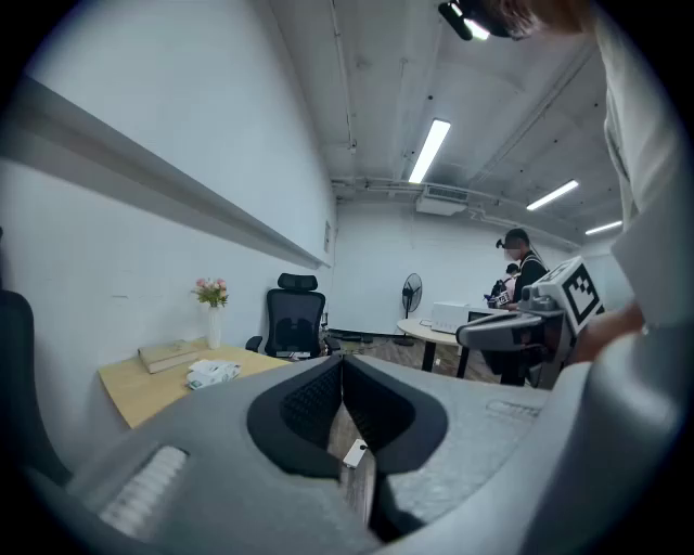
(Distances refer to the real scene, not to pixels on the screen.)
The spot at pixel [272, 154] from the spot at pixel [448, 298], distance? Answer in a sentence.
The vector from the spot at pixel [272, 154] to the spot at pixel [448, 298] has a length of 3.91 metres.

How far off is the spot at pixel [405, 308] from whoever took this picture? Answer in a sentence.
The spot at pixel [405, 308] has a depth from the camera of 3.23 metres.

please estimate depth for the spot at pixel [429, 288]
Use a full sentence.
The distance from the camera to the spot at pixel [429, 288] comes out to 3.34 metres.

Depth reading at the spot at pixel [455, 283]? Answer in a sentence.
The picture puts the spot at pixel [455, 283] at a depth of 3.28 metres.

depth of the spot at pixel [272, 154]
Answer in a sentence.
Seen from the camera, the spot at pixel [272, 154] lies at a depth of 1.01 metres.

